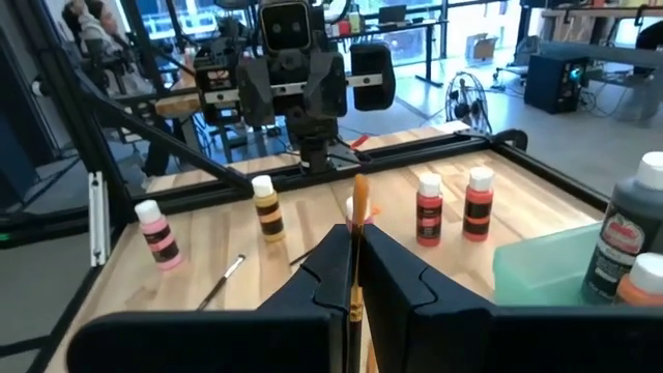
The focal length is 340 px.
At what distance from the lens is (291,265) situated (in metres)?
0.46

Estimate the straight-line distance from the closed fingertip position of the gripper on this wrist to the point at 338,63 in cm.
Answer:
22.6

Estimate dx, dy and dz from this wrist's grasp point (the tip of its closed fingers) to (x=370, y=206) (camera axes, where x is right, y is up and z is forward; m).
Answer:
(0.058, -0.021, 0.454)

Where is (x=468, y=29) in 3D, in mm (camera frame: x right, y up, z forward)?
(1959, 2158, 4691)

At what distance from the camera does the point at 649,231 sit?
0.923ft

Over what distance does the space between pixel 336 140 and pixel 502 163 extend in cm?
32.3

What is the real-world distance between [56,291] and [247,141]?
2458 millimetres

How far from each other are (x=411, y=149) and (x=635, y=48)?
312.7cm

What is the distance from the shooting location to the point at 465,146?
69.0 centimetres

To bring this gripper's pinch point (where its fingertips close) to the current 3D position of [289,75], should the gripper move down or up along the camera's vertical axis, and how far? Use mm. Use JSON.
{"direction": "up", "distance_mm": 120}

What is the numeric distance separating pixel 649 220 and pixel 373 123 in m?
3.06

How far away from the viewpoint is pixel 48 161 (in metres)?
3.25

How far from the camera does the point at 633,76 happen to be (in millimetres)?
2758

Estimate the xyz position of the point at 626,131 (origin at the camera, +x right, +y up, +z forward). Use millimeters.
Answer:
(2272, 397, 2542)

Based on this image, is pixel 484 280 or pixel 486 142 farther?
pixel 486 142

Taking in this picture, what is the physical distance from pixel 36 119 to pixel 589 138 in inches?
187.16

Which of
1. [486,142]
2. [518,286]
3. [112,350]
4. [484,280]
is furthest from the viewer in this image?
[486,142]

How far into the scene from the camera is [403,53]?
15.682 feet

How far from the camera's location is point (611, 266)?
0.31m

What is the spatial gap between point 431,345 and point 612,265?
36.2cm

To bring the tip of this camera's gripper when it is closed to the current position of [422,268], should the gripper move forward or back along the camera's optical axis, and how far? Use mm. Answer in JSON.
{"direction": "back", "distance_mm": 35}

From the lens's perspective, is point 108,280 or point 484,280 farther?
point 108,280

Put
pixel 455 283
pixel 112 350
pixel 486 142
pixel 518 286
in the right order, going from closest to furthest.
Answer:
pixel 112 350 < pixel 455 283 < pixel 518 286 < pixel 486 142

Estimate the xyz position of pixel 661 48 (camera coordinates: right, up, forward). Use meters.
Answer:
(2.512, 1.018, 2.525)

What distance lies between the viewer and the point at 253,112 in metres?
0.30

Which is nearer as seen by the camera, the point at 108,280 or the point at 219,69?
the point at 219,69

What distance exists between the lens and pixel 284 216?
0.57 meters
